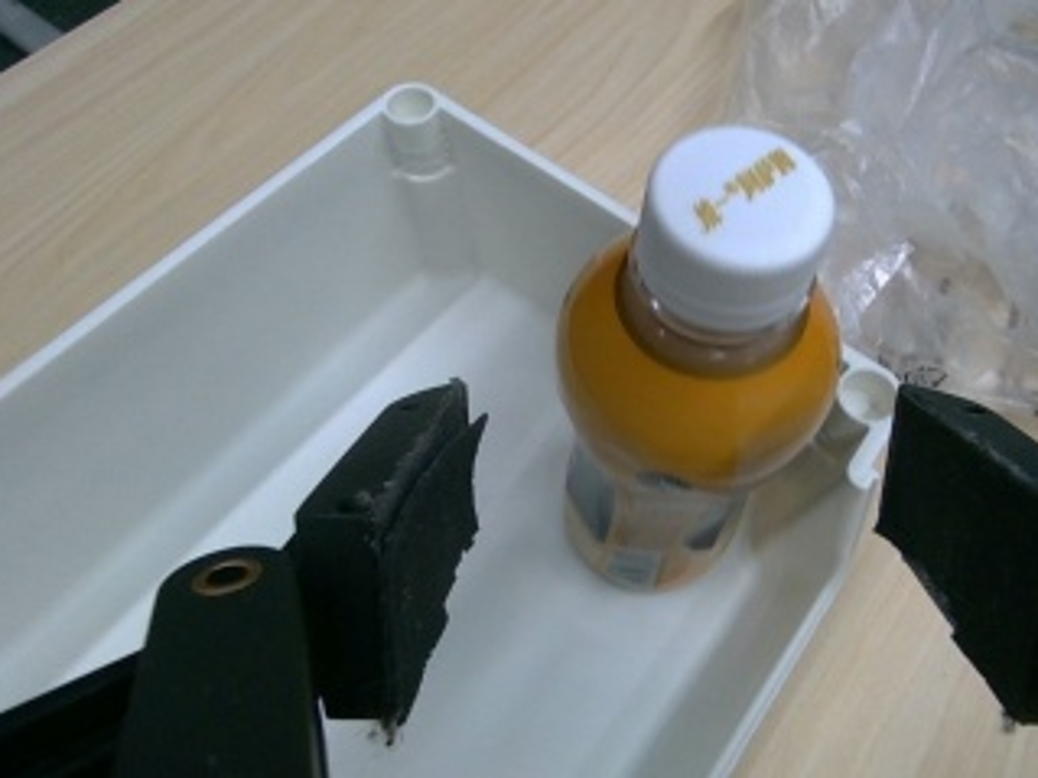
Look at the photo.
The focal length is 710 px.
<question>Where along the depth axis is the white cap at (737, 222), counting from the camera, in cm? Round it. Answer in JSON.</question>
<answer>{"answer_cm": 11}</answer>
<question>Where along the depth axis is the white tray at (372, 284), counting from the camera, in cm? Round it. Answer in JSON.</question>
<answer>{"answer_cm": 28}</answer>
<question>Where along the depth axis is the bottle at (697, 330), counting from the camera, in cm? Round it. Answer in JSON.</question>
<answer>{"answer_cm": 12}</answer>
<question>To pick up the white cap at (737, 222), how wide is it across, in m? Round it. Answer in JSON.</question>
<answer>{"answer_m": 0.03}</answer>
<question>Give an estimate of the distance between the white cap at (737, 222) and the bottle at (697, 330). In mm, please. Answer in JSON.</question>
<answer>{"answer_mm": 19}</answer>
